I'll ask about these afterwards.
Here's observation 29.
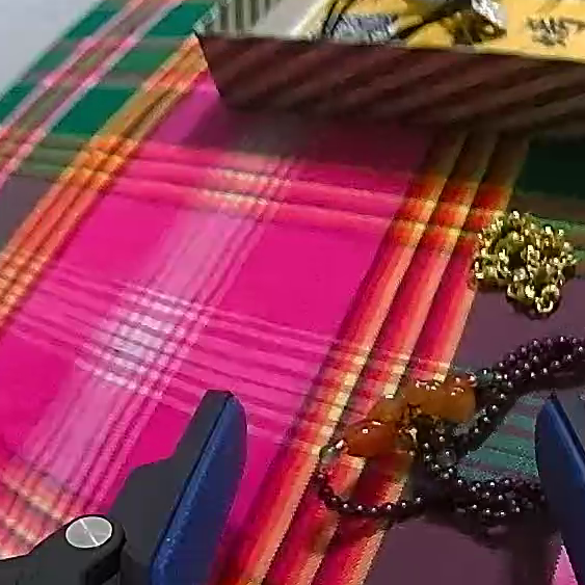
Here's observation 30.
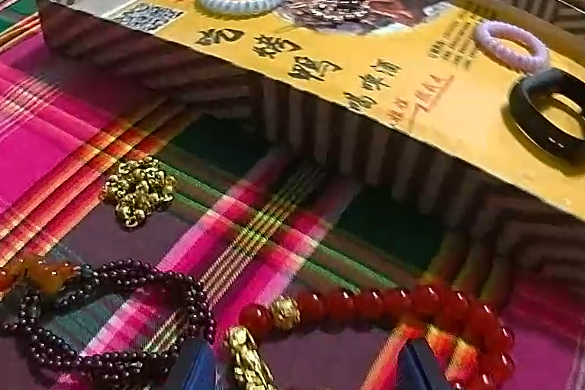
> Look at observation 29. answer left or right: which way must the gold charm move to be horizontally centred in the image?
left
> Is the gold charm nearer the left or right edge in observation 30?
left
